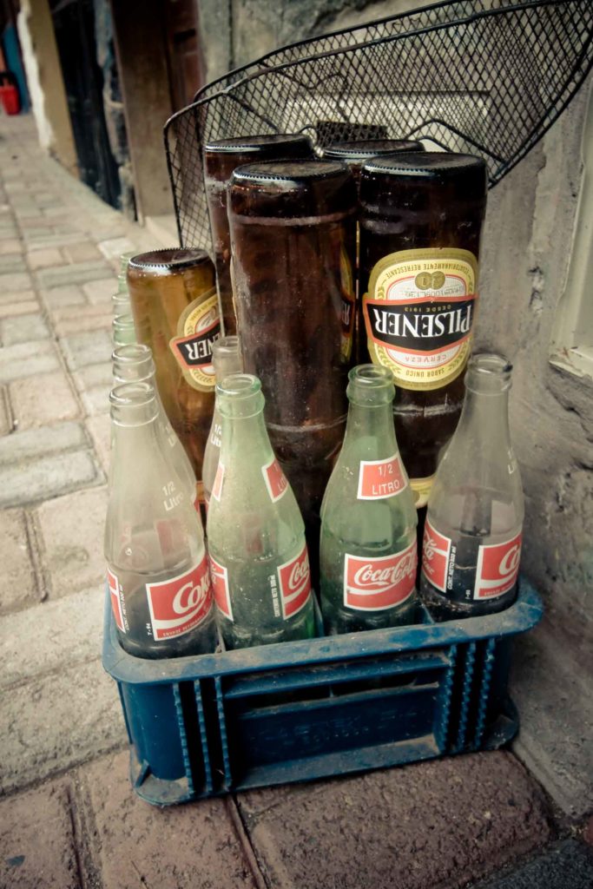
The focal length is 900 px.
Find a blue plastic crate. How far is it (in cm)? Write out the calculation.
Pixel: (317, 703)
Endpoints: (128, 732), (505, 674)
Size in pixels = √((505 − 128)² + (732 − 674)²) = 381 px
Real size ≈ 27.0 cm
Depth = focal length × real size / size in pixels = 900 × 27.0 / 381 = 63.8 cm
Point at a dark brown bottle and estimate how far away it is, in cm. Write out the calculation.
Pixel: (296, 310)
Endpoints: (289, 164), (313, 563)
Size in pixels = √((313 − 289)² + (563 − 164)²) = 400 px
Real size ≈ 24.8 cm
Depth = focal length × real size / size in pixels = 900 × 24.8 / 400 = 55.8 cm
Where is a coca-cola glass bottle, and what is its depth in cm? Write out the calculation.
Pixel: (255, 530)
Endpoints: (236, 373), (268, 640)
Size in pixels = √((268 − 236)² + (640 − 373)²) = 269 px
Real size ≈ 17.6 cm
Depth = focal length × real size / size in pixels = 900 × 17.6 / 269 = 58.9 cm
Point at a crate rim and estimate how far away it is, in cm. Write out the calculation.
Pixel: (319, 644)
Endpoints: (106, 669), (540, 616)
Size in pixels = √((540 − 106)² + (669 − 616)²) = 437 px
Real size ≈ 28.9 cm
Depth = focal length × real size / size in pixels = 900 × 28.9 / 437 = 59.5 cm
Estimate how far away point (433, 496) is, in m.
0.63
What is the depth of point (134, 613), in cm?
59.1
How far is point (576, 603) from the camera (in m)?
0.74
